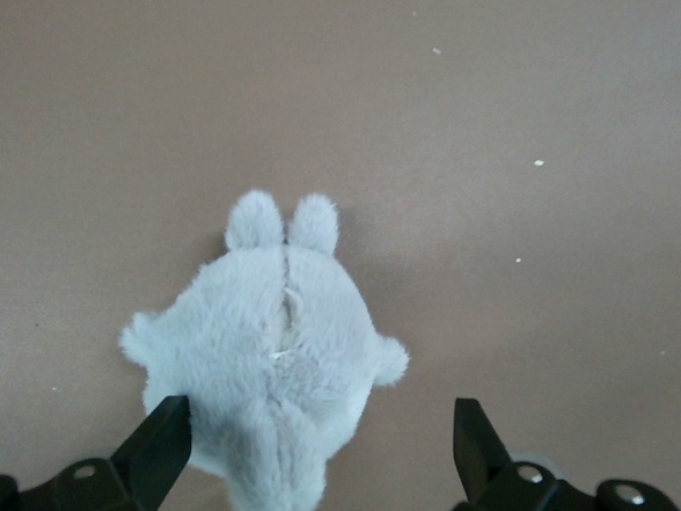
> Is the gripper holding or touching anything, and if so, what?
Not gripping anything; left finger overlaps the plush.
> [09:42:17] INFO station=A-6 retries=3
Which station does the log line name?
The log line names station A-6.
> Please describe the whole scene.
A pale, fuzzy plush item with two rounded ears and a seam down its middle lies on a smooth brown surface. Two black gripper fingers reach in from the bottom corners, spread apart, with the left one overlapping the plush. A few tiny white specks are scattered over the otherwise bare surface.
> Please determine how far apart the toy located at (x=271, y=355) and the spot at (x=667, y=217) are. Answer in cm. Digits only.
24.2
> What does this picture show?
A fluffy pale blue-grey plush item with two ear-like tufts lies on a plain brown surface near a black gripper.
